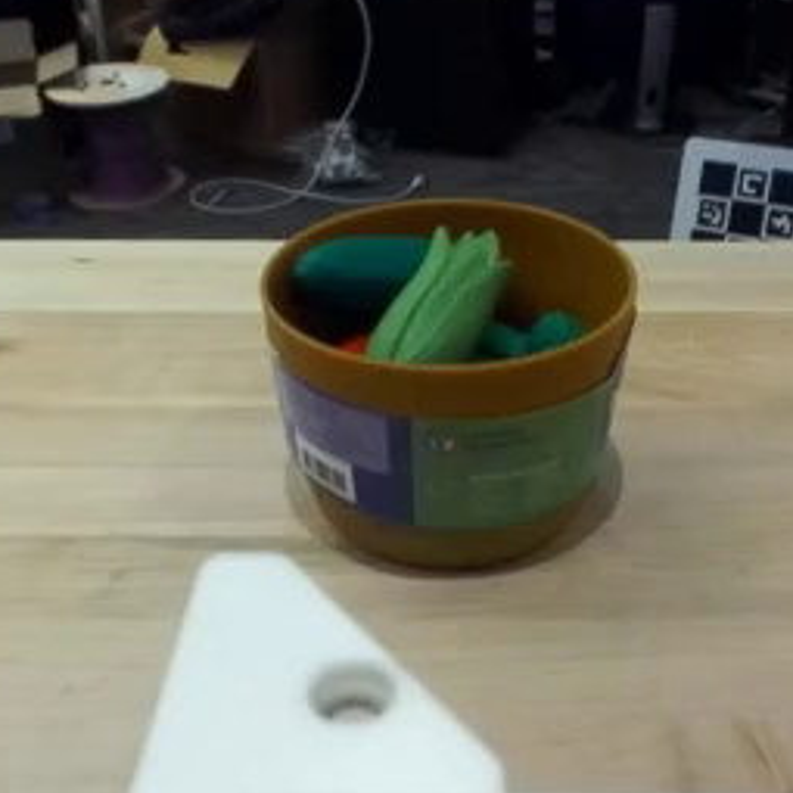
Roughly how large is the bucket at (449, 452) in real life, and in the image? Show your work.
Physical span ≈ 12.4 cm
Edges: (278, 384), (617, 384)
Span in pixels = 617 - 278 = 339 px
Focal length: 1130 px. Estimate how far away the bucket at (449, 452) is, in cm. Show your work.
Depth = focal length · physical span / span in pixels = 1130 · 12.4 / 339 = 41.3 cm
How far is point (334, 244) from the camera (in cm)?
46.5
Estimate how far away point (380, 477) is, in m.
0.413
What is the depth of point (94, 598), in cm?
42.2
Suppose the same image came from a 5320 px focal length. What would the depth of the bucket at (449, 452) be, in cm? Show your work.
Depth = focal length · physical span / span in pixels = 5320 · 12.4 / 339 = 194.6 cm
